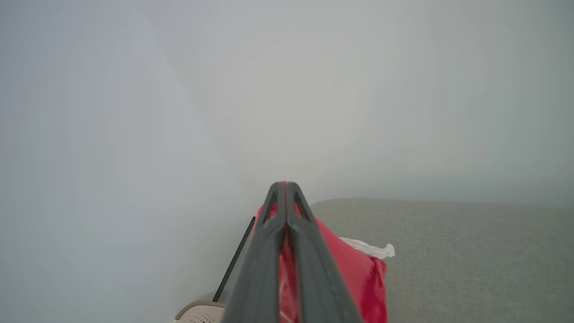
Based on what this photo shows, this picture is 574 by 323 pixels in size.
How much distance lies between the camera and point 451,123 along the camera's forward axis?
42.9cm

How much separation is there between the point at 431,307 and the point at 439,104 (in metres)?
0.345

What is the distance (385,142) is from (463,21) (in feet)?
0.857

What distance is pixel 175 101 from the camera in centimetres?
54.7

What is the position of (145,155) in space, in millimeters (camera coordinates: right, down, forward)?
(-322, -3, 506)

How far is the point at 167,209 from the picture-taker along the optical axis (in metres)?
0.564

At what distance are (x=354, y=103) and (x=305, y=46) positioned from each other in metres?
0.159

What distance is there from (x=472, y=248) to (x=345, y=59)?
0.396 m

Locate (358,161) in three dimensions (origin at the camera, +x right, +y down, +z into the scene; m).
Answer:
(0.190, 0.014, 0.575)

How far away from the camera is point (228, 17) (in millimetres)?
460

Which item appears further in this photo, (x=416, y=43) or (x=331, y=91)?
(x=331, y=91)

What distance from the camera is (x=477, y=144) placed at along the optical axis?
43.3 cm

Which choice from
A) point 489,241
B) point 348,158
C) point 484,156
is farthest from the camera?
point 348,158

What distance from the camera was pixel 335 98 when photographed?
19.44 inches

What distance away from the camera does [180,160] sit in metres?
0.574

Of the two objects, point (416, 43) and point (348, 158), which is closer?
point (416, 43)

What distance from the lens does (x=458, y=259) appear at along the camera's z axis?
0.338 meters

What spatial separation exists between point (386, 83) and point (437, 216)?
0.273 meters

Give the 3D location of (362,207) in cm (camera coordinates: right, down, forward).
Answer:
(16.3, 11.0, 47.2)

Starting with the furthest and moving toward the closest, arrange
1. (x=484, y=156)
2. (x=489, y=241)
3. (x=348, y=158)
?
(x=348, y=158) → (x=484, y=156) → (x=489, y=241)

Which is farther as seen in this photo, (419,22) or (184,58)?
(184,58)

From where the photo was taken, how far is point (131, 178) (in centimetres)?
49.3

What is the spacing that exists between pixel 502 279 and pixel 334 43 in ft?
1.527
